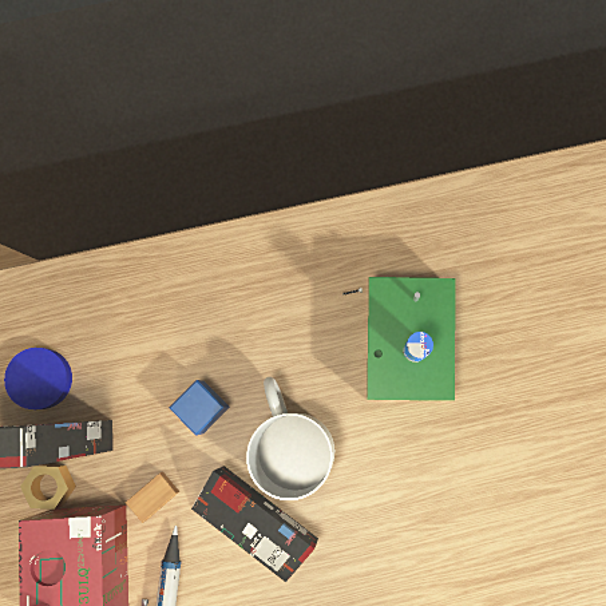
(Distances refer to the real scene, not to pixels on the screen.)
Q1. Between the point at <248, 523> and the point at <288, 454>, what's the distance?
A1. ~0.073 meters

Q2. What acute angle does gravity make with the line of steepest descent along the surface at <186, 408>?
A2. ~90°

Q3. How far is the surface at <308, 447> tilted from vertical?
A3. ~90°

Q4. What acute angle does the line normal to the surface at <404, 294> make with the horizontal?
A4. ~90°

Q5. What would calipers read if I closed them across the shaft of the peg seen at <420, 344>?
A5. ~0.021 meters

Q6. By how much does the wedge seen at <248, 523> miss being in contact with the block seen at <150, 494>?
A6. ~0.018 meters

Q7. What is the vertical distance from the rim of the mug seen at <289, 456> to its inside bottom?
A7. ~0.061 meters

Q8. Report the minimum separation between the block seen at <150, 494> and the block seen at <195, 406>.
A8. ~0.052 meters

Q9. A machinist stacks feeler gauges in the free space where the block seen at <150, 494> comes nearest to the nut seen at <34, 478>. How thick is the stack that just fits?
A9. ~0.053 meters

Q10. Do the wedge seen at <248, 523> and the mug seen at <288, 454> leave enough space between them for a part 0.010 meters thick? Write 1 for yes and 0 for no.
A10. 1

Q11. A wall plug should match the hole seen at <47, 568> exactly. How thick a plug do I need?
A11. ~0.030 meters

